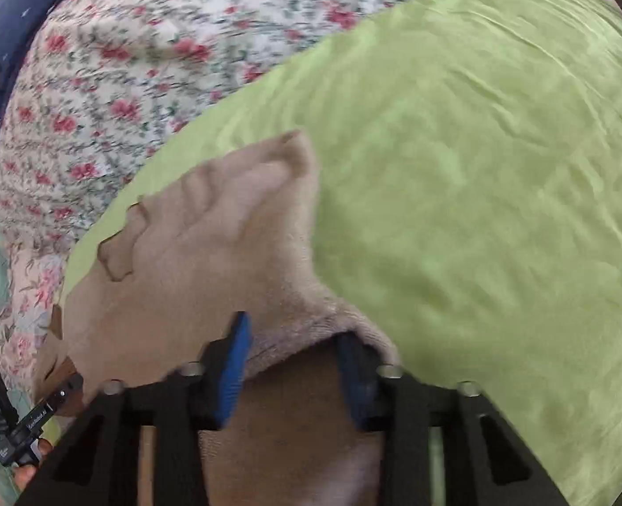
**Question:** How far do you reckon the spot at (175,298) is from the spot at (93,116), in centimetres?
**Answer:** 34.3 cm

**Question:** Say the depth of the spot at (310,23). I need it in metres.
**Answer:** 0.264 m

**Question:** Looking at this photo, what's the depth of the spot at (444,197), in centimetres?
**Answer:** 12.4 cm

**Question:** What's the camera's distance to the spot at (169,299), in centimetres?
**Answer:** 19.5 cm

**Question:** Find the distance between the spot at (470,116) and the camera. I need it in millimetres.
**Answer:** 130 mm

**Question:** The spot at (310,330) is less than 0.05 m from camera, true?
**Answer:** nope

